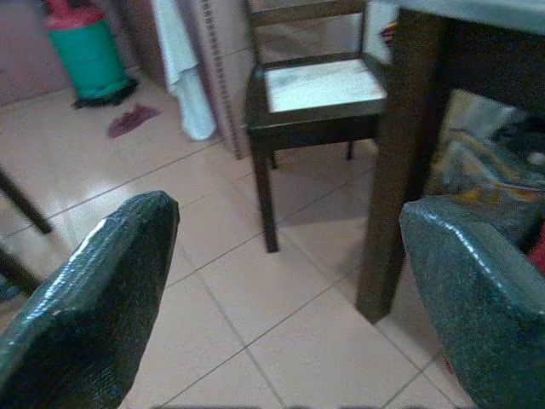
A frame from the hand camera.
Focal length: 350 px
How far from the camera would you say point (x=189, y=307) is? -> around 88.8 centimeters
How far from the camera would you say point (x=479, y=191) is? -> around 68.7 centimeters
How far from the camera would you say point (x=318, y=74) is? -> around 87.4 centimeters
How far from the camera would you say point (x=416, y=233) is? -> around 9.1 centimeters
